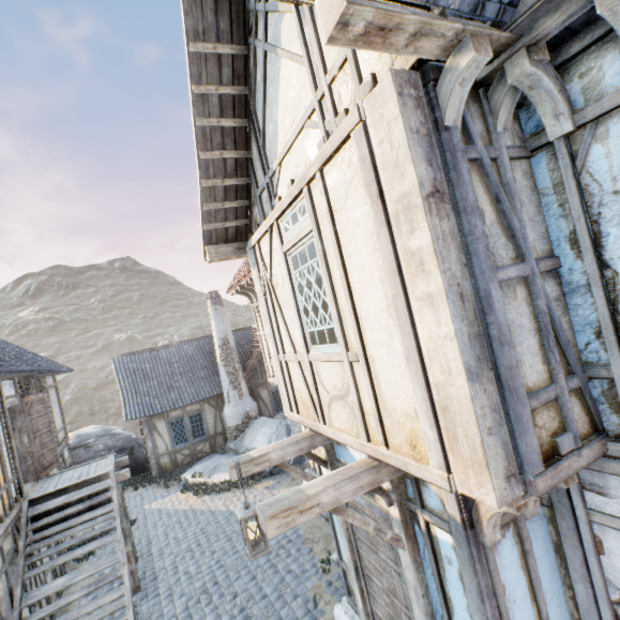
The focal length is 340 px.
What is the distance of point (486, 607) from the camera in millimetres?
2782

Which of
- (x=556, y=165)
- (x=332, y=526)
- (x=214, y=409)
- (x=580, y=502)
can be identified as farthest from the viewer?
(x=214, y=409)

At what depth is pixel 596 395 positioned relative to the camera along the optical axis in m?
2.70

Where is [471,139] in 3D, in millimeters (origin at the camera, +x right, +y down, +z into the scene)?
(1148, -1210, 2512)

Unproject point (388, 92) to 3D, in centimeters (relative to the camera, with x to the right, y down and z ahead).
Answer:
(54, -150, 242)

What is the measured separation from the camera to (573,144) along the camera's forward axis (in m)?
2.56

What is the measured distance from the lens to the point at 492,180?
253 cm

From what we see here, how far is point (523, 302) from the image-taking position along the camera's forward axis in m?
2.55

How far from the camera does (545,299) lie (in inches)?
103

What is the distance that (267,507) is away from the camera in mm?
2968

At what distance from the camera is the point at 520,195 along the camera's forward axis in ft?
8.85

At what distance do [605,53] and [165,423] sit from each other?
1765 cm

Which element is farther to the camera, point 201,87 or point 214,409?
point 214,409

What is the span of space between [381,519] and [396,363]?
2.16 m

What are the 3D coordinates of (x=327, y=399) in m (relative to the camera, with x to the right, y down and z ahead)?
(0.21, 1.12, 4.26)

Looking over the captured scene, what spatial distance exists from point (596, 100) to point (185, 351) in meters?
18.6

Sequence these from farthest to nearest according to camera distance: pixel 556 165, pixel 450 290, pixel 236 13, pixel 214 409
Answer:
1. pixel 214 409
2. pixel 236 13
3. pixel 556 165
4. pixel 450 290

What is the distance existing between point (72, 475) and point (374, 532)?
8.74 meters

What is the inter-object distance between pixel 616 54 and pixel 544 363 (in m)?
2.06

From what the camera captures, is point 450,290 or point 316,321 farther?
point 316,321

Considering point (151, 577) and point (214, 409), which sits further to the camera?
point (214, 409)

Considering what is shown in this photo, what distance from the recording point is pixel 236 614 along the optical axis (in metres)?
6.85

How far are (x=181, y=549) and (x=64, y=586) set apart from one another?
3.95 m
